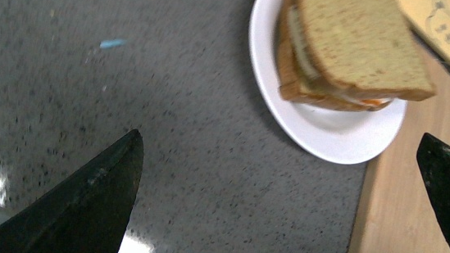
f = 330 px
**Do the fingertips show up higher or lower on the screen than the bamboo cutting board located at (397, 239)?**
In the photo, the fingertips appear higher than the bamboo cutting board located at (397, 239).

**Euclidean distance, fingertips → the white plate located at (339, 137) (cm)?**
Something like 21.2 cm.

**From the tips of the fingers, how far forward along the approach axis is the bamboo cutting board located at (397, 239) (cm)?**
12.2 cm in the pointing direction.

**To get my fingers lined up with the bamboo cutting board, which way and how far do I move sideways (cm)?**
Just about 13.9 cm right.

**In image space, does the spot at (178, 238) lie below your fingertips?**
Yes.

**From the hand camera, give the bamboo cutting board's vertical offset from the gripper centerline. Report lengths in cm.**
Just 22.7 cm down.

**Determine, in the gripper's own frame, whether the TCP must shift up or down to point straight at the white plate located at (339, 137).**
You'd move down.

